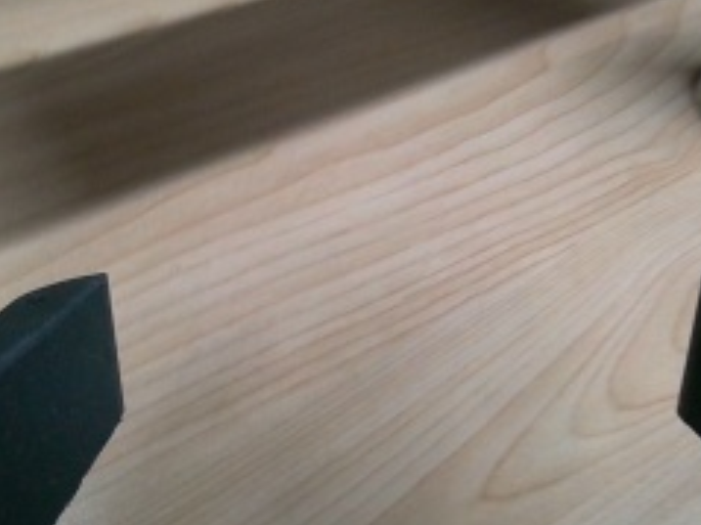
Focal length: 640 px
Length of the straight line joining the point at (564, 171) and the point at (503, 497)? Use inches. 5.2in
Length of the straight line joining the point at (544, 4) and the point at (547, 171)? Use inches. 4.8in
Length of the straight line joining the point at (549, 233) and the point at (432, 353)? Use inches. 2.7in
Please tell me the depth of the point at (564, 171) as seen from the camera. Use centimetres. 24.7cm
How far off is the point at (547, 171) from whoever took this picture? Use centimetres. 24.6cm
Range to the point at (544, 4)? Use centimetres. 32.0cm
